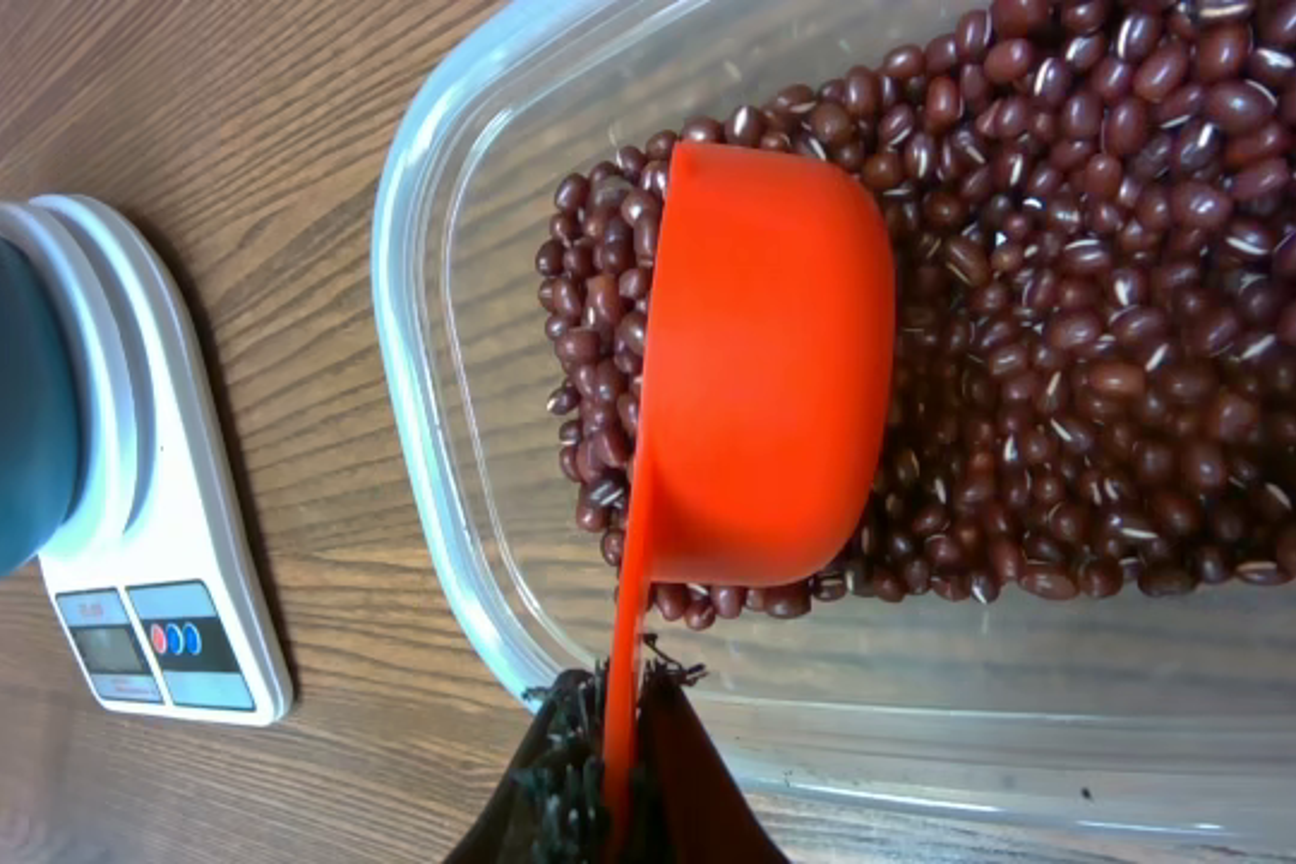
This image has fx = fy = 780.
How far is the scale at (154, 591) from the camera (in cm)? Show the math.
Real size ≈ 21.3 cm
Edge pixels: (48, 197), (191, 718)
Size in pixels = √((191 - 48)² + (718 - 197)²) = 540 px
Distance from the camera = focal length × real size / size in pixels = 780 × 21.3 / 540 = 30.8 cm
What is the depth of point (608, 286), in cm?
14.2
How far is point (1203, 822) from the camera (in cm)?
14.3
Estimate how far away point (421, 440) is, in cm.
13.3
